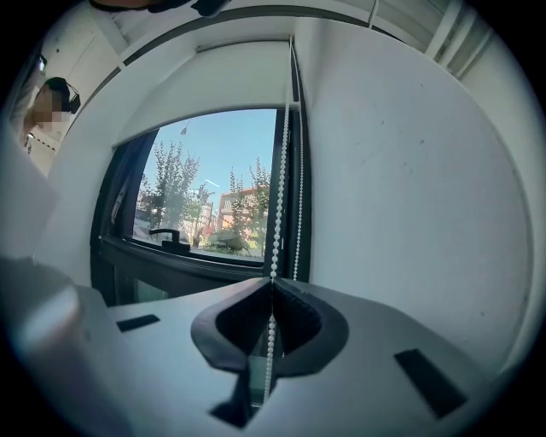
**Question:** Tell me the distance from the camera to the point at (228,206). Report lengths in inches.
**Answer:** 15.0 inches

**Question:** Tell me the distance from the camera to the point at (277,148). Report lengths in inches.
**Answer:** 11.7 inches

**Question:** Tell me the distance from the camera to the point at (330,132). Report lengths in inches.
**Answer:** 5.7 inches

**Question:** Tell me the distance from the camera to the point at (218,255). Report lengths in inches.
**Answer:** 14.0 inches

